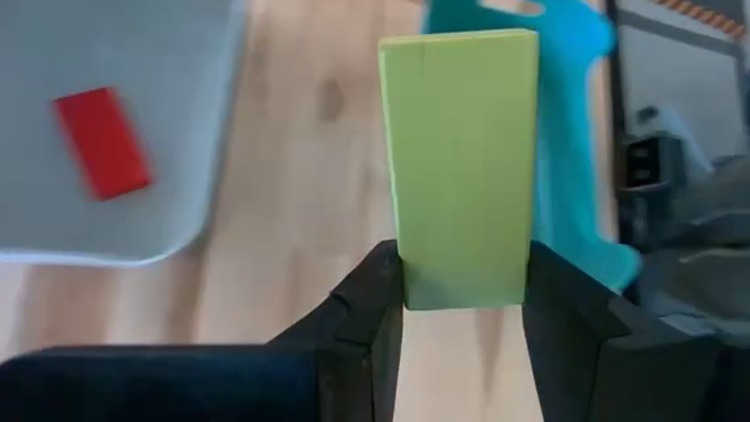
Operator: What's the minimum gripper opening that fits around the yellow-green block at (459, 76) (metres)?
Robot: 0.029m
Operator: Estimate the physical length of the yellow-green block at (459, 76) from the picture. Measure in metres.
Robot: 0.060m
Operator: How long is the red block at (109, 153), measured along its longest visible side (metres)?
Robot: 0.062m
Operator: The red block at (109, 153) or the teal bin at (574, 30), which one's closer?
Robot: the red block
